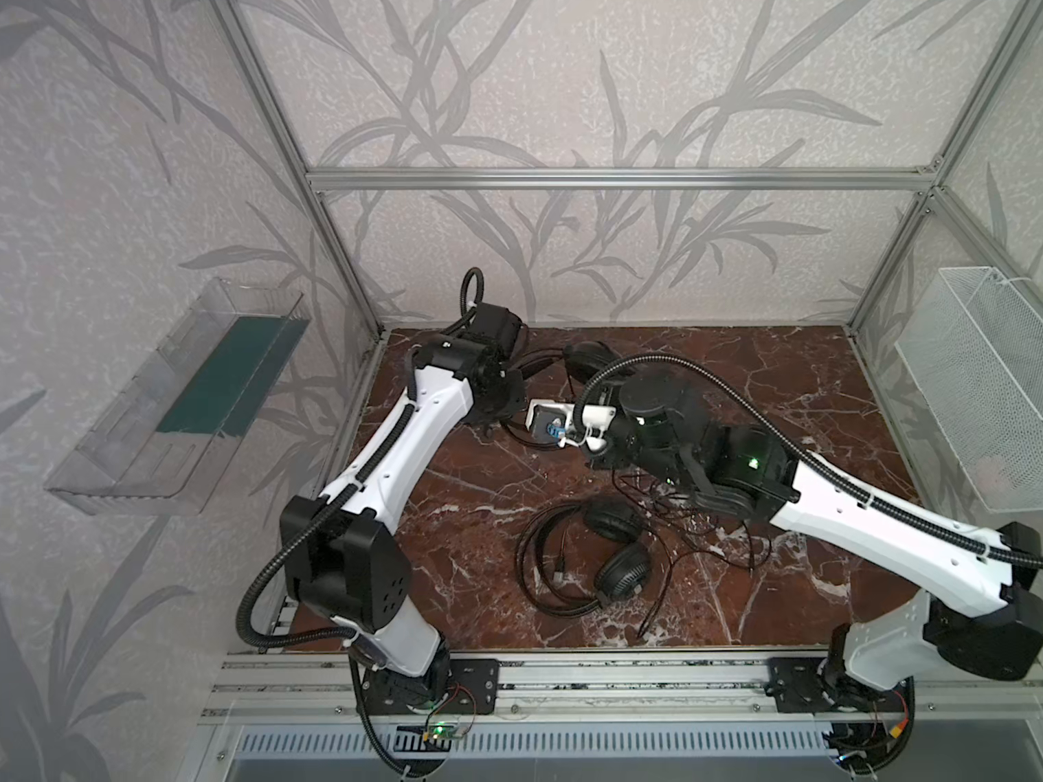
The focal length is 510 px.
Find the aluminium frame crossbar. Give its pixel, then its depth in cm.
(321, 181), 95.6 cm
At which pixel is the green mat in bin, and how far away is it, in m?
(241, 371), 0.665 m
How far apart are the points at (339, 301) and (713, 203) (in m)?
0.842
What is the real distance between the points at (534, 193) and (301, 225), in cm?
45.8
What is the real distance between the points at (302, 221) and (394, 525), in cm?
77.9
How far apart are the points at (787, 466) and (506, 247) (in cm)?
82.8
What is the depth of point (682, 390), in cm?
44.1
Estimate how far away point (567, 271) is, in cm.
115.8
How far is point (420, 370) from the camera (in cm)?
55.9
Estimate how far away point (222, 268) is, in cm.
77.8
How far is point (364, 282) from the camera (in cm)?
116.1
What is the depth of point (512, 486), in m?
0.968
